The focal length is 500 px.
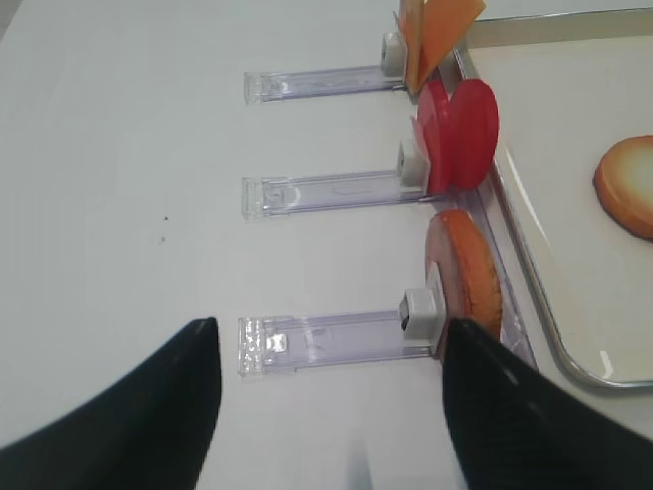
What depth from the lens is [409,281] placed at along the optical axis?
1.182 ft

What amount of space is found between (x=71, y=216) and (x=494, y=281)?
333 mm

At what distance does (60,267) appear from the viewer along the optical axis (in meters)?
0.381

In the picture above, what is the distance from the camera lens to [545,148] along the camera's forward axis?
1.401 ft

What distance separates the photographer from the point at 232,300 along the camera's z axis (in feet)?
1.171

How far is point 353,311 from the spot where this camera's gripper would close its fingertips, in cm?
23.0

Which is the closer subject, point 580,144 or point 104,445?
point 104,445

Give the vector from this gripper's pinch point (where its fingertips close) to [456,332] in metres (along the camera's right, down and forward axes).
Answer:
(0.027, -0.004, -0.014)

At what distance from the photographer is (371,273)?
365 millimetres

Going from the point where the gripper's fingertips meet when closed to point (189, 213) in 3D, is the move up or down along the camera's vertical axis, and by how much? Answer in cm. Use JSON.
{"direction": "up", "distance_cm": 3.5}

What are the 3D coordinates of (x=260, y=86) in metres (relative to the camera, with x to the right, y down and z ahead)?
(-0.066, -0.134, 0.492)

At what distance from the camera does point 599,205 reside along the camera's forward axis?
390mm

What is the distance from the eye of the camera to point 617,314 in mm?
338

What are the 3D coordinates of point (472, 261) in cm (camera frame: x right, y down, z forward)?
(7.3, 2.0, 25.1)

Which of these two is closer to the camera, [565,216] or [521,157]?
[565,216]

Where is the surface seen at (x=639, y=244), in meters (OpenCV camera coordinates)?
(0.228, 0.016, 0.368)

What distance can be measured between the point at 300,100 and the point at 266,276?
191mm

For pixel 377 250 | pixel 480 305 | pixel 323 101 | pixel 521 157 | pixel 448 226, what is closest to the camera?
pixel 480 305

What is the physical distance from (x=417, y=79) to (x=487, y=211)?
0.142m

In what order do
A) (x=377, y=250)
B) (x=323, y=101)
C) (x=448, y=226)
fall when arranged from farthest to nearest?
(x=323, y=101) → (x=377, y=250) → (x=448, y=226)

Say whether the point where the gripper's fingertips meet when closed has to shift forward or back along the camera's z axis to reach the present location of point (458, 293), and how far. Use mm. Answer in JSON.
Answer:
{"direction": "forward", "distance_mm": 137}

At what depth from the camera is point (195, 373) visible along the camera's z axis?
10.0 cm

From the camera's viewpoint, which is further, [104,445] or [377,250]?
[377,250]

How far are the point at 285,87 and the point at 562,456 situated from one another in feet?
1.507

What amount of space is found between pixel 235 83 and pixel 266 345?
277 mm

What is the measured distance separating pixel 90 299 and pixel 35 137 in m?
0.196

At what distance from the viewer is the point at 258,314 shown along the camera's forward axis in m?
0.350
